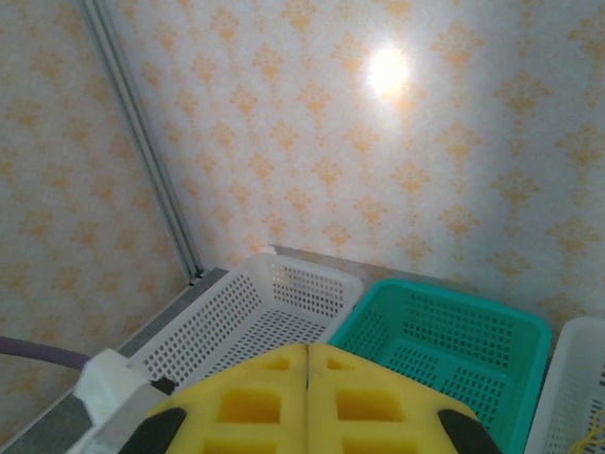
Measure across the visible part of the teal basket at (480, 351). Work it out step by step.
Real size ≈ 27.2 cm
Edges: (372, 289), (537, 398)
Size in the image = √((537 - 372)² + (398 - 289)²) = 198 px
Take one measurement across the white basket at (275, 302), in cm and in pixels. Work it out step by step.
Real size ≈ 36.0 cm
Edges: (144, 346), (354, 276)
Size in the image = √((354 - 144)² + (346 - 276)²) = 221 px
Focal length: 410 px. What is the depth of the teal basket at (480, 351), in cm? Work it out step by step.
Depth = focal length · real size / size in the image = 410 · 27.2 / 198 = 56.3 cm
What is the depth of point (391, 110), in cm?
57.3
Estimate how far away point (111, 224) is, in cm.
85.0
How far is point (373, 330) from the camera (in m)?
0.657
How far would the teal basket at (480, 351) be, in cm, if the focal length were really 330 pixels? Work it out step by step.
Depth = focal length · real size / size in the image = 330 · 27.2 / 198 = 45.3 cm
